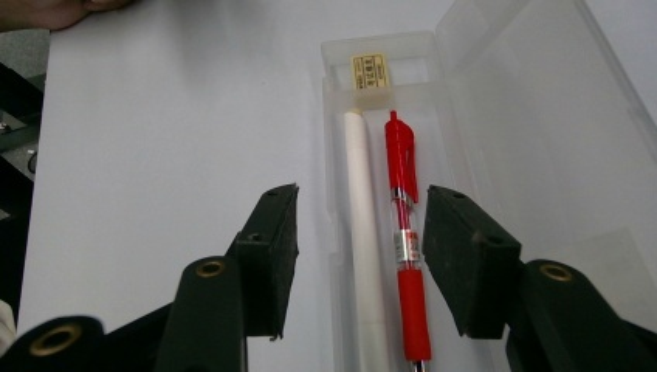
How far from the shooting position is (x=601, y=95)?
0.113 metres

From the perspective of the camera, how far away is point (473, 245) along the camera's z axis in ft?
0.241

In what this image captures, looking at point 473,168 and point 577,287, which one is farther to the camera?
point 473,168

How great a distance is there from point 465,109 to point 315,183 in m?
0.100

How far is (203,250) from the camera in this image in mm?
185

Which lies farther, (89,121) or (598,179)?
(89,121)

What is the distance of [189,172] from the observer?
20.8 cm

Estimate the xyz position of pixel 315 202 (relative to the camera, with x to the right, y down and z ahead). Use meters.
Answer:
(-0.007, 0.009, 0.191)

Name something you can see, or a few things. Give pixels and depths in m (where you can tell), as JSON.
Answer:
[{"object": "red pen", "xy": [403, 233], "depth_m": 0.166}, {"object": "open clear case", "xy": [496, 117]}]

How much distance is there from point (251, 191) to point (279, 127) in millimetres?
46

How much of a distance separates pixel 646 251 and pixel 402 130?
4.63 inches

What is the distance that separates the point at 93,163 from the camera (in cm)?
21.9

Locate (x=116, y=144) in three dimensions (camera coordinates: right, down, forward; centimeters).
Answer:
(-14.1, -2.7, 22.3)

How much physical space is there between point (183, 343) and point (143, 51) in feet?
0.900

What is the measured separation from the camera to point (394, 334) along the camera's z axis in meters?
0.158

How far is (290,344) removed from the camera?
160 mm

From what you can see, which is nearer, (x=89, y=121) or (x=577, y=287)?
(x=577, y=287)

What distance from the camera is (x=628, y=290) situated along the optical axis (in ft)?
0.336
